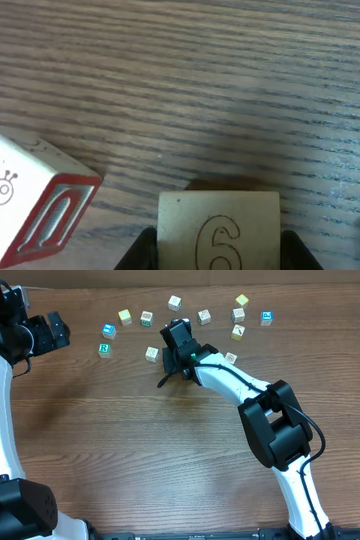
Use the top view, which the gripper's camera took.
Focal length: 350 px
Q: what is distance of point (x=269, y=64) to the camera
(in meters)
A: It's about 0.12 m away.
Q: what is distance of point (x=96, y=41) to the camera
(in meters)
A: It's about 0.14 m away.
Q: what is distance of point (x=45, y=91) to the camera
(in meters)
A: It's about 0.14 m away.
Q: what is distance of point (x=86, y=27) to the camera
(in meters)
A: It's about 0.14 m away.
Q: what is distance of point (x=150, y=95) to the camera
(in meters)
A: It's about 0.13 m away.
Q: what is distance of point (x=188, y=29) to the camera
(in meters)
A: It's about 0.13 m away.
